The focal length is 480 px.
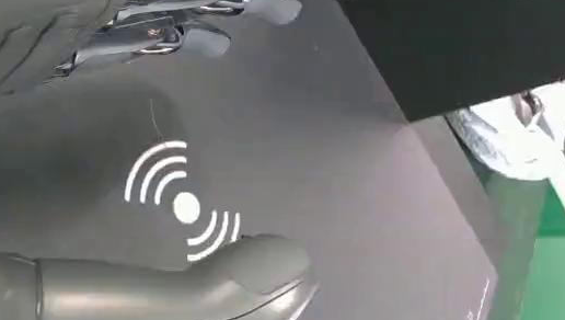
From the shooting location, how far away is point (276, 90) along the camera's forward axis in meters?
0.252

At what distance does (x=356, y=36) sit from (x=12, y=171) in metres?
0.232

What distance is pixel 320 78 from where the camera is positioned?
281 mm

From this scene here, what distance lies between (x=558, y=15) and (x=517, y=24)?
0.066 feet

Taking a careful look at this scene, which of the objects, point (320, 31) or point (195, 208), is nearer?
point (195, 208)

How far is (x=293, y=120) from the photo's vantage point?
258 mm

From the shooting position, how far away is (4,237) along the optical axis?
14.8 cm

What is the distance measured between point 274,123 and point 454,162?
0.195 meters

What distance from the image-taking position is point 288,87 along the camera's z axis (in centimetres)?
25.9

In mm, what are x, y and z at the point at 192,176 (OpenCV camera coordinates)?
(-39, 7, 205)

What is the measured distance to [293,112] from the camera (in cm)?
25.9

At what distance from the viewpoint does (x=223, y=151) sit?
0.720 ft

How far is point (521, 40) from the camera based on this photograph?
0.878 feet

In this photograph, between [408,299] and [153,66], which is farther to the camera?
[408,299]

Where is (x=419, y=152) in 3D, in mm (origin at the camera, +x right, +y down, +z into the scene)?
(98, -5, 346)

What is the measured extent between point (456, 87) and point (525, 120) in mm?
144

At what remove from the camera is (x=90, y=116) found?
17.6 centimetres

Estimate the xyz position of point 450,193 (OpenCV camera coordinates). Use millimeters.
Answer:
(127, 25, 367)

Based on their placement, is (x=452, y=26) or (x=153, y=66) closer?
(x=153, y=66)

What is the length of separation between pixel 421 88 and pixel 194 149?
0.177 meters

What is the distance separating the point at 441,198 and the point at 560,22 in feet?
0.482
